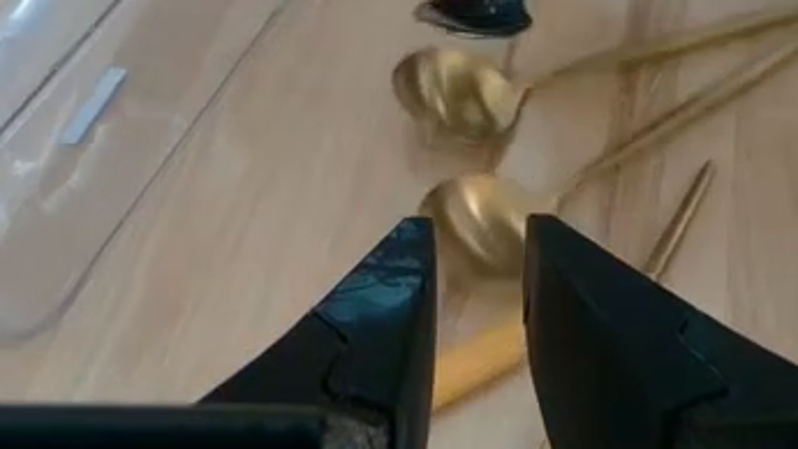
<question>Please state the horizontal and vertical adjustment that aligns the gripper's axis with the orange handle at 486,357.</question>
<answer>right 19 millimeters / down 100 millimeters</answer>
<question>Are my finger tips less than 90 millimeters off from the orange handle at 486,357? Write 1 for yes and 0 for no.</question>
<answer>0</answer>
